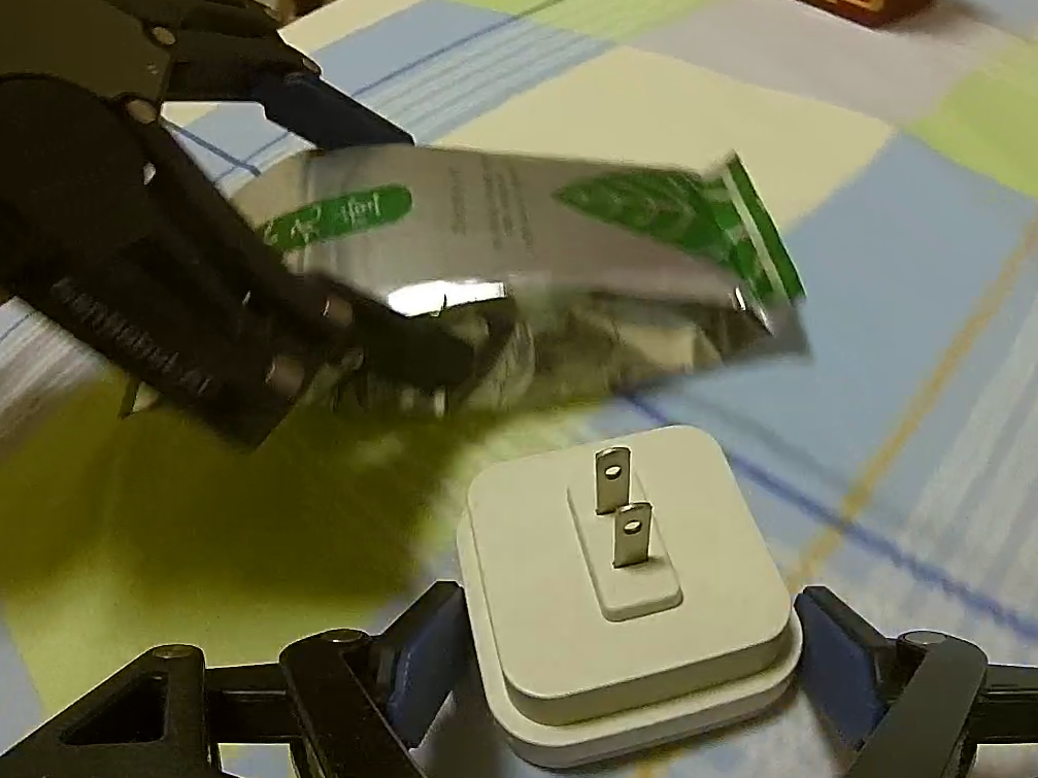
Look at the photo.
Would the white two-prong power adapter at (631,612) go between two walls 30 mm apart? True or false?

false

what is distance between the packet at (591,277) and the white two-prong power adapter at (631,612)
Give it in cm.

9.1 cm

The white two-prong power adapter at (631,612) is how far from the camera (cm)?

12.2 cm

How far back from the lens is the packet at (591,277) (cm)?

18.5 cm

